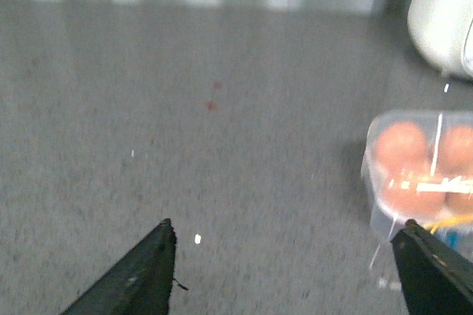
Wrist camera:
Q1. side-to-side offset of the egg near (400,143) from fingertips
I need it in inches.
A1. Right by 4.2 in.

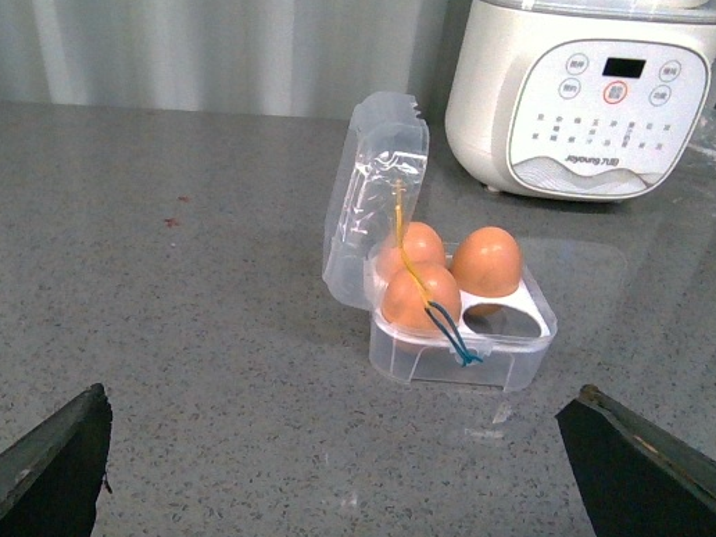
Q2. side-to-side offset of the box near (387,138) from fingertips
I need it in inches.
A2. Right by 1.5 in.

